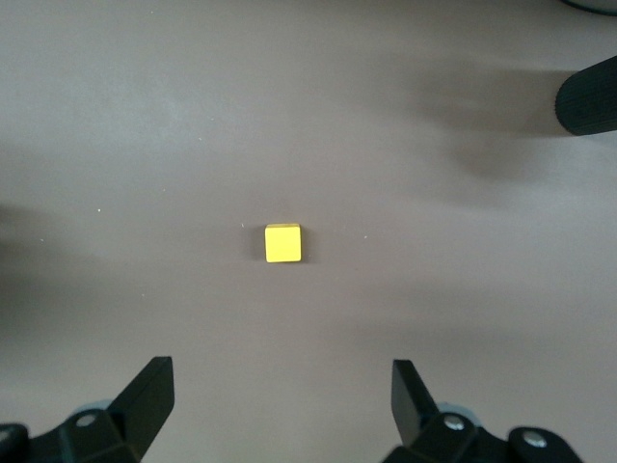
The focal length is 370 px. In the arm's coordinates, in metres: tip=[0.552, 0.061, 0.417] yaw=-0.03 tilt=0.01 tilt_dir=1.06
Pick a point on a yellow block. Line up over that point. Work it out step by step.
Yellow block: at (281, 244)
Spot straight below the gripper: (299, 248)
Error right in the image ≈ -0.024 m
Error up in the image ≈ 0.006 m
Image right, in the arm's axes = (cos(yaw), sin(yaw)) = (cos(-0.03), sin(-0.03)) = (1.000, -0.030)
Image up, in the arm's axes = (-sin(yaw), cos(yaw)) = (0.030, 1.000)
Move = error right * image right + error up * image up = -0.024 * (1.000, -0.030) + 0.006 * (0.030, 1.000) = (-0.024, 0.007) m
Target = tip + move = (0.552, 0.061) + (-0.024, 0.007) = (0.528, 0.068) m
Length of the move = sqrt((-0.024)^2 + 0.007^2) = 0.025 m
Already lined up (within 0.02 m)? 0.025 >= 0.02, so no
